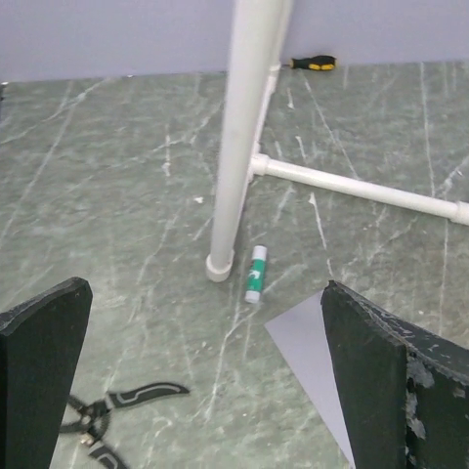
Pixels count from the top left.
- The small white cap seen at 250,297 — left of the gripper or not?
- no
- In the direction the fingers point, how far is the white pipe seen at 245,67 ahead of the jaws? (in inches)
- 6.2 inches
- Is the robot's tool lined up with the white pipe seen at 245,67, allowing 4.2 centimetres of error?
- yes
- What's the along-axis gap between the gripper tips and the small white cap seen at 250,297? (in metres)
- 0.223 metres
